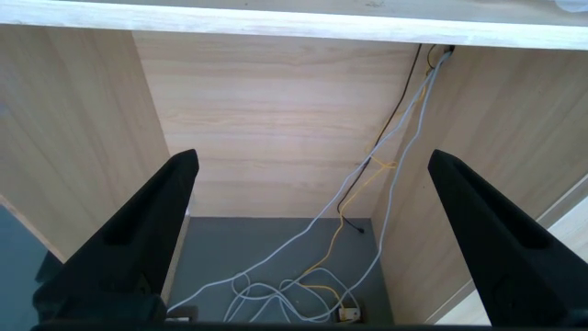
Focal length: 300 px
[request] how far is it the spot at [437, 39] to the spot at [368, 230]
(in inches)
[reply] around 40.4 in
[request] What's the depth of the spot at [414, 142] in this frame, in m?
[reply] around 0.876 m
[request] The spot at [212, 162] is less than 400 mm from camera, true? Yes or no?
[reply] no
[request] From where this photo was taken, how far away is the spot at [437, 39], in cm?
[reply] around 23.5 cm
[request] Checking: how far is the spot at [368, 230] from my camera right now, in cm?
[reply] around 119.3 cm
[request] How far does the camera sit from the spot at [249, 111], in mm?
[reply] around 860 mm
